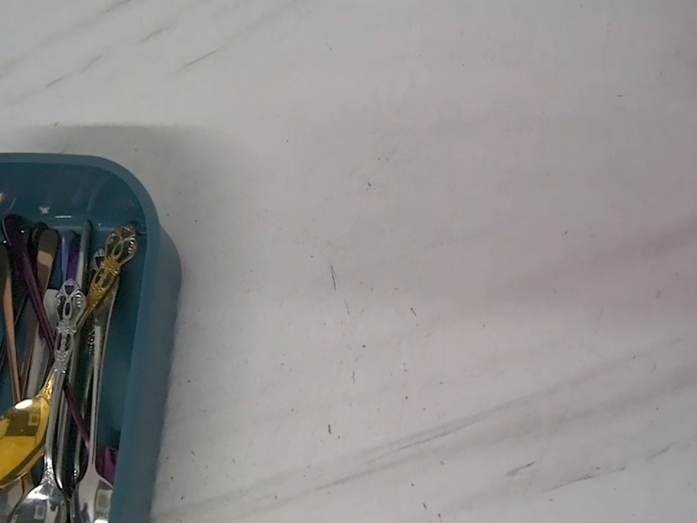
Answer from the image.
Operator: Estimate the camera's range to the surface at (116,431). A rough figure will do.
Robot: 30 cm or so.
Operator: Checking: how far is the surface at (169,385) from my camera right now? A rough figure will do.
Robot: Estimated at 31 cm.
Operator: How do the surface at (426,18) and the surface at (656,256) compare, which is closer to the camera?
Robot: Pretty sure it's the surface at (656,256).
Operator: Give me the depth of the surface at (677,478). A rough figure will do.
Robot: That's 27 cm.
Operator: Tell me how far into the scene the surface at (449,358) sits, measured from the camera. A rough figure will do.
Robot: Around 30 cm.
